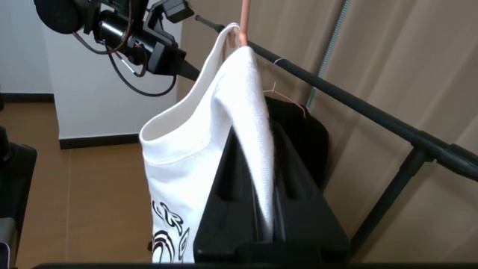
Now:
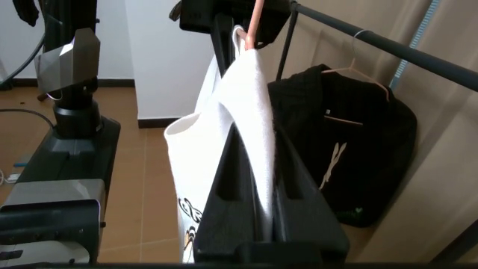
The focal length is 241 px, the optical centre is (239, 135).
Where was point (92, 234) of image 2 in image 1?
out of view
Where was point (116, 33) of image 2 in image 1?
[29, 42]
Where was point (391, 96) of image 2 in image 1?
[307, 114]
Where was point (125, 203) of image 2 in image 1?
[44, 238]
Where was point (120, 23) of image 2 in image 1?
[34, 31]
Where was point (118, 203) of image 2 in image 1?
[33, 240]
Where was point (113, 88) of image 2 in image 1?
[26, 104]
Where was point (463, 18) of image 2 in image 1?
[353, 53]
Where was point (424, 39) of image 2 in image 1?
[329, 66]
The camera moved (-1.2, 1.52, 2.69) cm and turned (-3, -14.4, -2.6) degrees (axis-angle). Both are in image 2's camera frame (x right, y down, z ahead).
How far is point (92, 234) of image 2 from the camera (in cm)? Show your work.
Match in image 1: out of view, so can't triangulate
Depth ≈ 38.8 cm
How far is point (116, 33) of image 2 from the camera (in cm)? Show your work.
Match in image 1: (29, 42)
Lens distortion: too large to triangulate
Depth ≈ 204.5 cm
